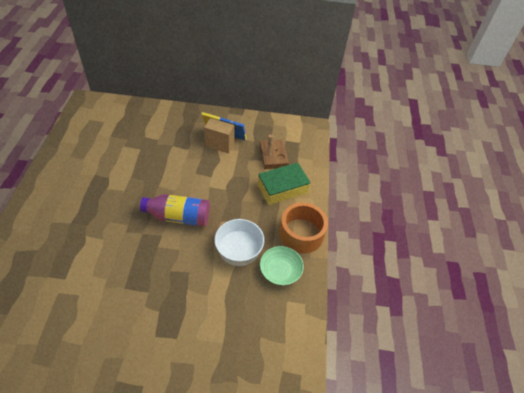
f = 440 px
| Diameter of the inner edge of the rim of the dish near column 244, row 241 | 92 millimetres |
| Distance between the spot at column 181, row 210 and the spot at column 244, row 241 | 141 millimetres |
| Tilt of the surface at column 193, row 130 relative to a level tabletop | 0° |
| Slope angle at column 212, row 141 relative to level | 90° |
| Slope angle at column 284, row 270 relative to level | 0° |
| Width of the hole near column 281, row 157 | 19 millimetres |
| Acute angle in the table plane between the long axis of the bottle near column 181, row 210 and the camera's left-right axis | 7° |
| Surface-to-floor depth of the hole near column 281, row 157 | 4 millimetres |
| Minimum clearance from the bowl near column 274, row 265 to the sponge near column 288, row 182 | 118 millimetres |
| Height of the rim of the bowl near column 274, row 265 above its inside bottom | 18 millimetres |
